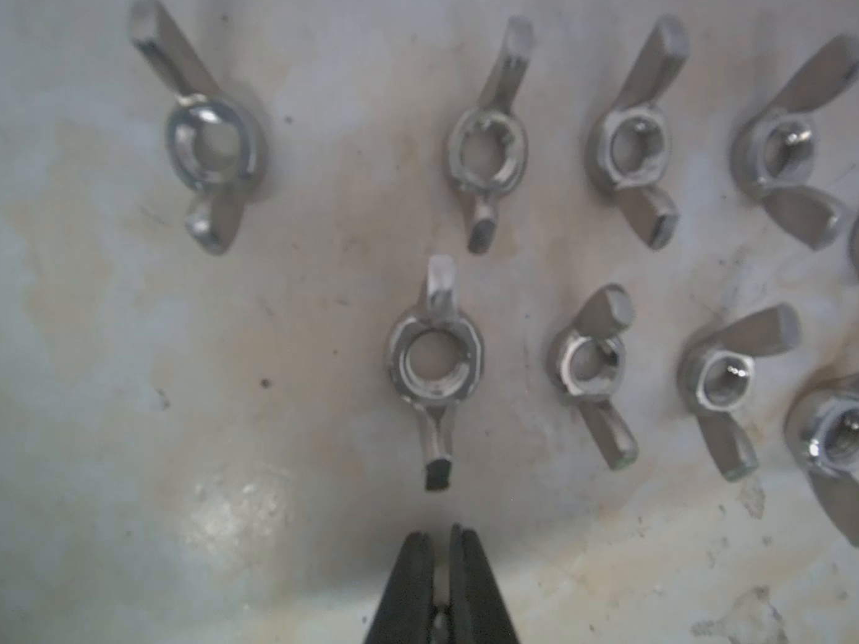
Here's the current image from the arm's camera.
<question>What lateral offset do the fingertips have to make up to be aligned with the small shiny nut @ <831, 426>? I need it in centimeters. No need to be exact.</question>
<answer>right 9</answer>
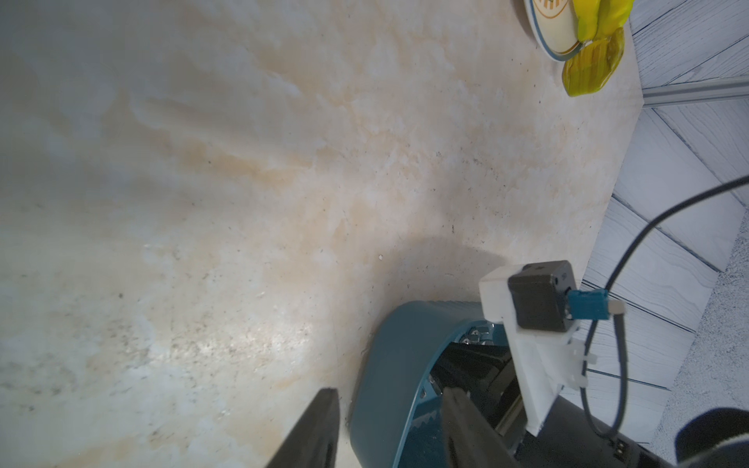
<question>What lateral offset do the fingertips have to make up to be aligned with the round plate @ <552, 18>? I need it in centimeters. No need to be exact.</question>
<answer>right 17</answer>
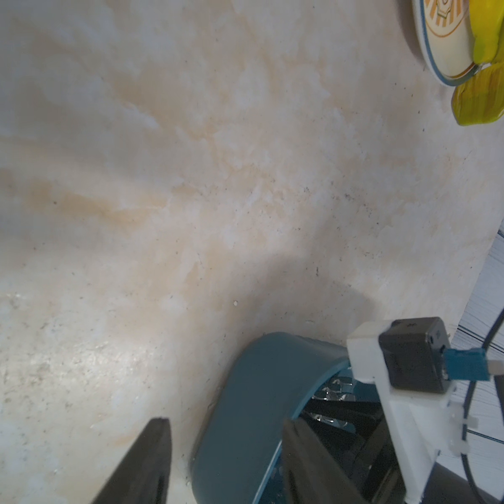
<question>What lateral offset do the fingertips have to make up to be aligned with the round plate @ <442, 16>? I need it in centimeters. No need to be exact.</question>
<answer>right 19</answer>
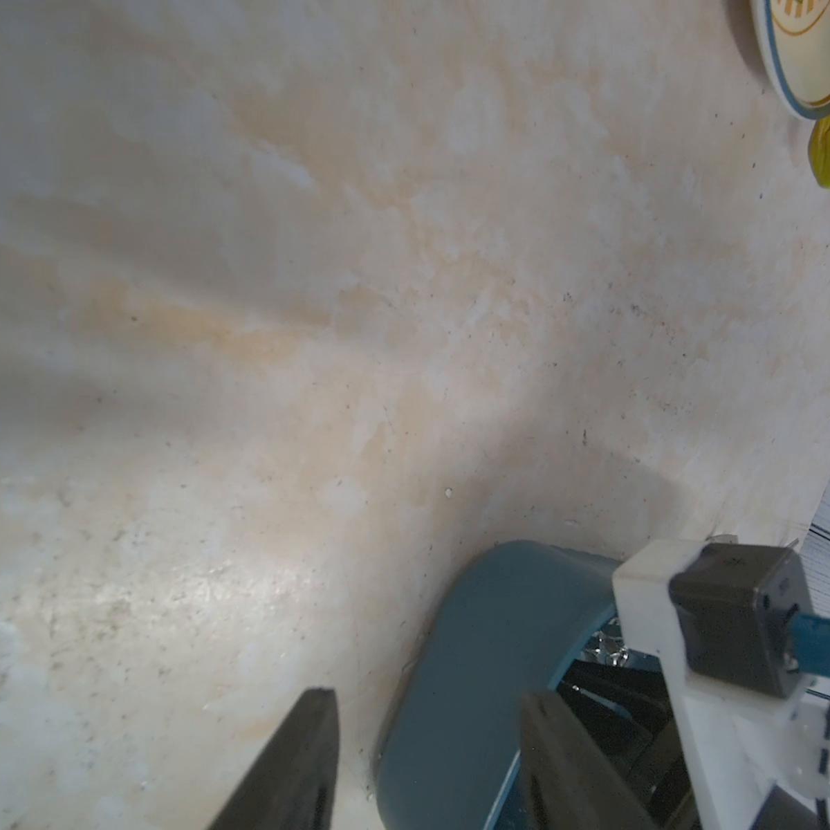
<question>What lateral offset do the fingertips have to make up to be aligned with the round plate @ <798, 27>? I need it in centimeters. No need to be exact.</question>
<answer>right 19</answer>
